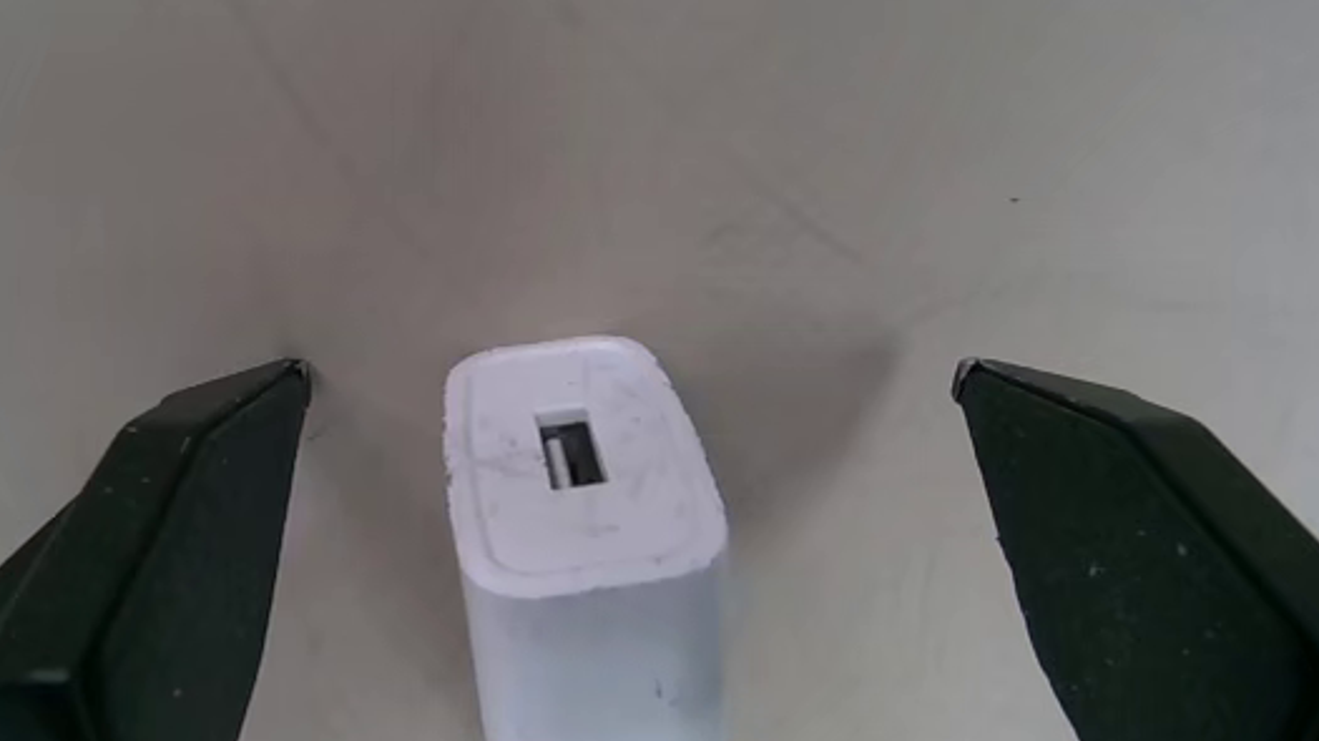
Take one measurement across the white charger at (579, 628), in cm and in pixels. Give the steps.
Physical size ~ 2.1 cm
Opposite edges: (473, 645), (721, 607)
Apparent size = sqrt((721 - 473)**2 + (645 - 607)**2) = 251 px
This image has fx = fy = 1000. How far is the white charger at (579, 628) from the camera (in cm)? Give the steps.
Distance from the camera = focal length * physical size / apparent size = 1000 * 2.1 / 251 = 8.4 cm
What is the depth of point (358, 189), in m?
0.095
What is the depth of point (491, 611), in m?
0.081
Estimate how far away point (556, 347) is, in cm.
9.6
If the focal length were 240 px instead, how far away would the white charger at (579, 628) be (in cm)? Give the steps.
Distance from the camera = focal length * physical size / apparent size = 240 * 2.1 / 251 = 2.0 cm
